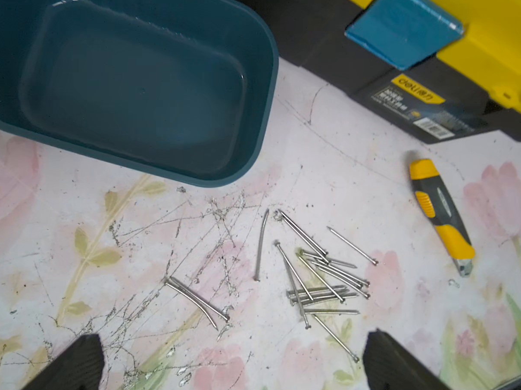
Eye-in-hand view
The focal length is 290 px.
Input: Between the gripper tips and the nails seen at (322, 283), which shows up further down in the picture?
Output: the gripper tips
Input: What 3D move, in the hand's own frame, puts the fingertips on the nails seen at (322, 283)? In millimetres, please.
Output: right: 103 mm, down: 158 mm, forward: 189 mm
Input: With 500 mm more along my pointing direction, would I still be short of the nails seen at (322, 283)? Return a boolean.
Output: false
